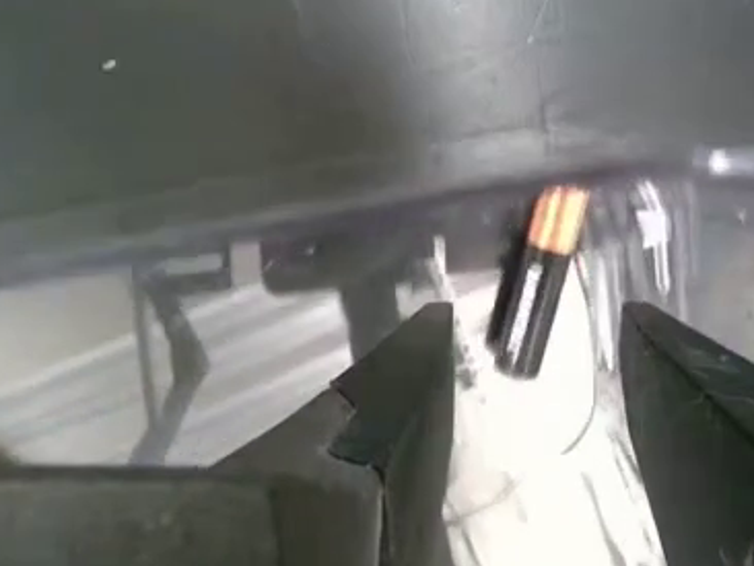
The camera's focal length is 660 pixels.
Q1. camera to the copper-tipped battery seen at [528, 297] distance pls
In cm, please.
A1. 15.2 cm from the camera.

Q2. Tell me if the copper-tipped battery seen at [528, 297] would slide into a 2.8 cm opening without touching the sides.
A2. Yes

